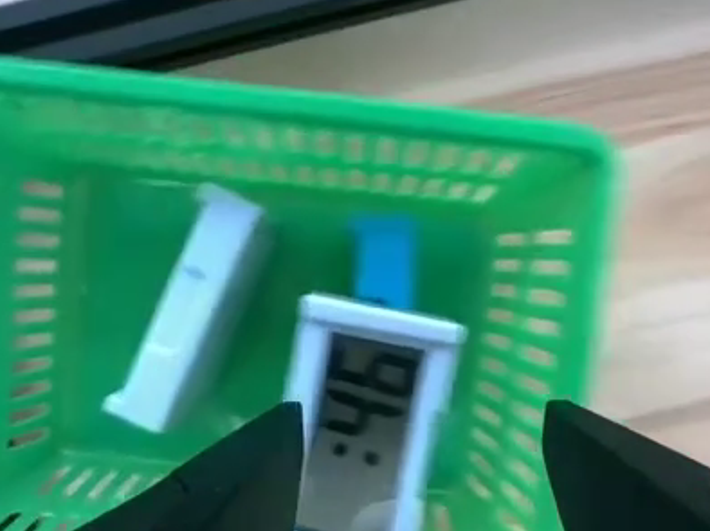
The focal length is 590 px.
<question>Does the TCP fall short of the white block at <184, 314> after 5 centimetres along its heading? Return a boolean.</question>
<answer>False</answer>
<question>Sideways, where's the basket at <244, 99> compared to the fingertips?</question>
<answer>The lateral offset of the basket at <244, 99> from the gripper fingertips is 3.6 centimetres left.</answer>
<question>How far does the white block at <184, 314> sit to either side of the jaws?</question>
<answer>To be in line with the white block at <184, 314>, the fingertips should slide 5.6 centimetres left.</answer>
<question>Relative to the gripper, how far over to the left or right is the small display at <368, 432>?</question>
<answer>The arm's lateral step to align the jaws with the small display at <368, 432> is 1.1 centimetres left.</answer>
<question>Given the gripper's current pointing direction, how far ahead of the fingertips is the small display at <368, 432>?</question>
<answer>The fingertips would come level with the small display at <368, 432> after a forward move of 1.6 centimetres.</answer>
<question>Relative to the claw's center line in the wrist camera, how far up or down is the basket at <244, 99>?</question>
<answer>Looking through the wrist camera, the vertical separation between the gripper's forward line and the basket at <244, 99> is 5.7 centimetres up.</answer>
<question>Tell me how much farther the gripper must advance to line up with the basket at <244, 99>.</question>
<answer>The basket at <244, 99> lies ahead of the gripper tips, along the gripper axis, by 2.6 centimetres.</answer>
